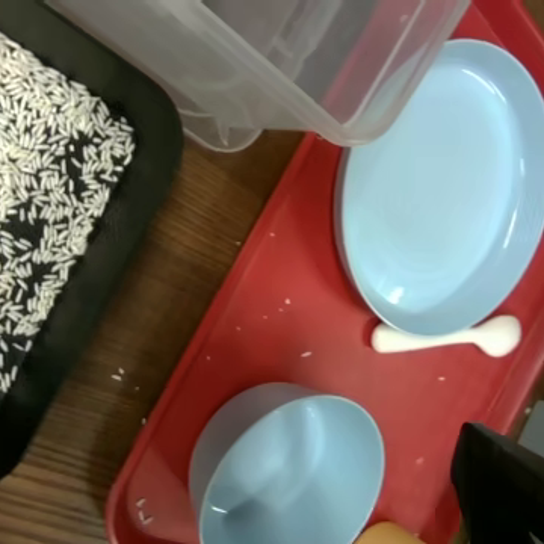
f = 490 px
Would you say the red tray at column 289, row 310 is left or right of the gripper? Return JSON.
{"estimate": "right"}

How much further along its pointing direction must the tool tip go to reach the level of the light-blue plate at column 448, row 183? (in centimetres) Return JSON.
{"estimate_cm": 24.8}

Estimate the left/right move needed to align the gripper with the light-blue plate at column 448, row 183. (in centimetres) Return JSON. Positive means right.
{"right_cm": 15.3}

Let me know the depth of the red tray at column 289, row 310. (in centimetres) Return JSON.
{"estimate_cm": 29.4}

